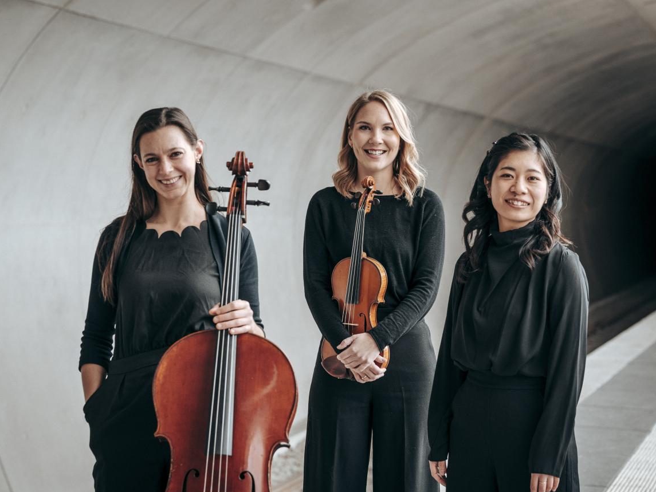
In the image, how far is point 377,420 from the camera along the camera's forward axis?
9.31ft

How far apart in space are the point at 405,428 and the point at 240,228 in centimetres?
87

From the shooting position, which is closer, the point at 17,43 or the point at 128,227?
the point at 128,227

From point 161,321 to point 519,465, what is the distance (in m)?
1.15

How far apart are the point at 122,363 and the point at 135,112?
129 inches

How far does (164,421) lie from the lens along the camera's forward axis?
94.9 inches

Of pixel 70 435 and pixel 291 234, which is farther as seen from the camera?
pixel 291 234

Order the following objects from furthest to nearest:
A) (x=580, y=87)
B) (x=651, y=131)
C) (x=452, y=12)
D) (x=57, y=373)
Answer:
(x=651, y=131), (x=580, y=87), (x=452, y=12), (x=57, y=373)

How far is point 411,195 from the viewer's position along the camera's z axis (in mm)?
2912

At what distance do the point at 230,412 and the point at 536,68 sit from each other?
8.98 m

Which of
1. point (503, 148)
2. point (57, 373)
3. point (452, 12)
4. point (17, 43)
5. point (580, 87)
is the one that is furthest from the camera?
point (580, 87)

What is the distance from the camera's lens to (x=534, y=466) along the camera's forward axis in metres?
2.39

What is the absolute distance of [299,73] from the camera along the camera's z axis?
6.94 meters

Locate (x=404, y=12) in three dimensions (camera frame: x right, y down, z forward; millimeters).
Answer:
(638, -1942, 7010)

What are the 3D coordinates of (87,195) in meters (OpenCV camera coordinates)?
(-1.53, -0.32, 5.42)

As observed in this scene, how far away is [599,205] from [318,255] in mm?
17948

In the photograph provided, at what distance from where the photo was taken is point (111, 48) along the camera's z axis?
16.5ft

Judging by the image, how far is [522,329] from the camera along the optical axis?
245cm

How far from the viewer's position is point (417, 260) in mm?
2908

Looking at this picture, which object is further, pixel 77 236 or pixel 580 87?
pixel 580 87

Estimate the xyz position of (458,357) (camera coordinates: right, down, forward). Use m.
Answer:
(0.40, 0.34, 2.60)

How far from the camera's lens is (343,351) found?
9.03 feet

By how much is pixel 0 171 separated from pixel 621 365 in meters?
5.76
